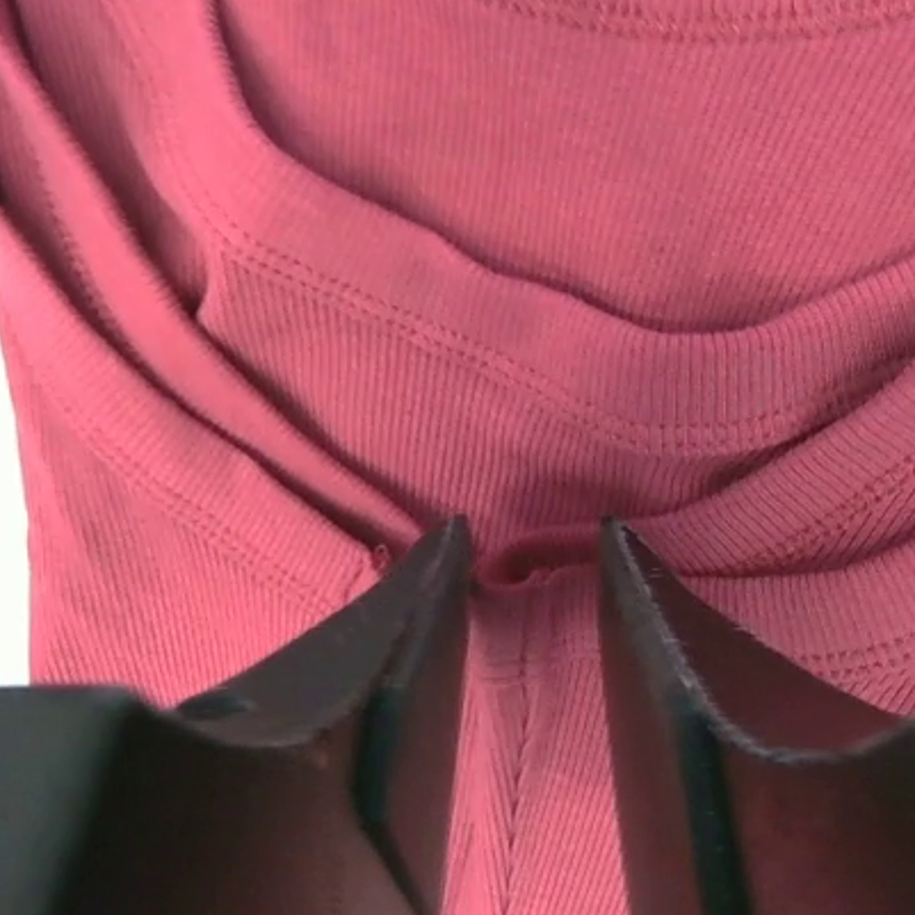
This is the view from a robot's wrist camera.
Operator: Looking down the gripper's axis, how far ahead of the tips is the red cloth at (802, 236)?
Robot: About 2.6 centimetres
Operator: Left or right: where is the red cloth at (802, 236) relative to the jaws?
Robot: Right
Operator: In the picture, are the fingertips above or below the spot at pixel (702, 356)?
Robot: Below
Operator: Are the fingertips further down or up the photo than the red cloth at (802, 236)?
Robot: Down
